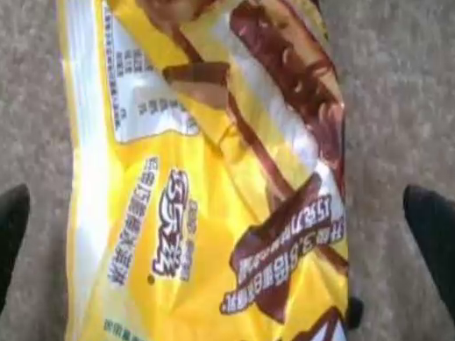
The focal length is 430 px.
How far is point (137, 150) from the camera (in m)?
0.132
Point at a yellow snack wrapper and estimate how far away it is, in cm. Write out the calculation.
Location: (213, 167)
Endpoints: (74, 176), (344, 177)
Apparent span = sqrt((344 - 74)^2 + (177 - 176)^2) = 270 px
Real span ≈ 8.0 cm
Distance from the camera = focal length * real span / apparent span = 430 * 8.0 / 270 = 12.7 cm
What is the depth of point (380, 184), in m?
0.140
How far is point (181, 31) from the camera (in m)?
0.113
